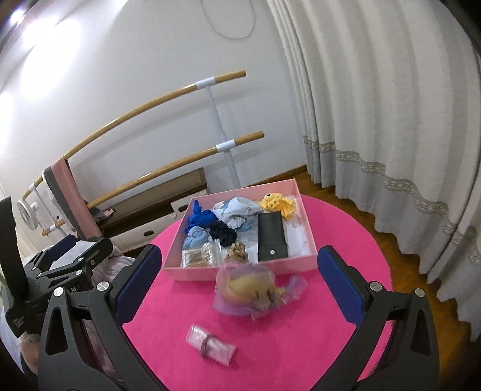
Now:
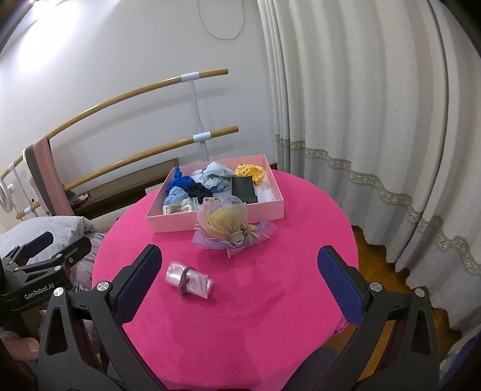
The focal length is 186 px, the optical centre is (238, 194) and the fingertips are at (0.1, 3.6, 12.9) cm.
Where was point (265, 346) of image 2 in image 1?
out of view
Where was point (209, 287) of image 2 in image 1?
[231, 353]
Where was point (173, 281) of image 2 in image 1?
[194, 343]
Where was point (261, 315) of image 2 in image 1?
[284, 382]
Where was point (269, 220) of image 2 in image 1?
[300, 274]
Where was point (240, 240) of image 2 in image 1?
[265, 306]
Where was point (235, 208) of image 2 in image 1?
[259, 278]
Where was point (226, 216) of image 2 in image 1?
[249, 285]
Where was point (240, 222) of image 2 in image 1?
[265, 289]
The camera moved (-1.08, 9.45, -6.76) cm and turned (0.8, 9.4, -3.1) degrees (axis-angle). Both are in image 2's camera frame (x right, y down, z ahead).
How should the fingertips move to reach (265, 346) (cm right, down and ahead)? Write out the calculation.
In image 1: out of view, so can't triangulate
Depth ≈ 17.7 cm
Right of the camera ≈ 3.4 cm
Down from the camera ≈ 19.6 cm
From the fingertips = (right, down, depth) - fingertips = (3.4, 19.6, 17.7) - (0.1, 3.6, 12.9) = (3.3, 16.0, 4.8) cm
Between the fingers? no
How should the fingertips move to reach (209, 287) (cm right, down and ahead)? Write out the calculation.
In image 1: (231, 353)
Lens distortion: too large to triangulate
Depth ≈ 25.7 cm
Right of the camera ≈ -4.5 cm
Down from the camera ≈ 14.3 cm
From the fingertips = (right, down, depth) - fingertips = (-4.5, 14.3, 25.7) - (0.1, 3.6, 12.9) = (-4.6, 10.7, 12.8) cm
Between the fingers? no
